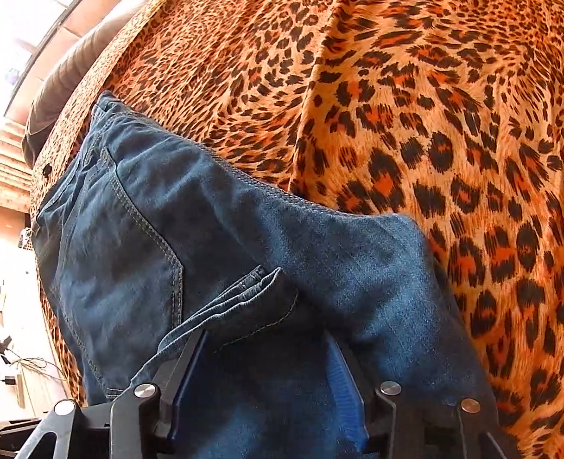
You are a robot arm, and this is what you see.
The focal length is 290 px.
The bedspread at <442, 128> lies at roughly 126mm from the camera.
The scene depth at the point at <207, 340> is 105mm.
The distance between the lens and the folded leg cloth at <266, 304> is 108mm.
The distance between the camera and the point at <286, 395> comes out to 106mm.
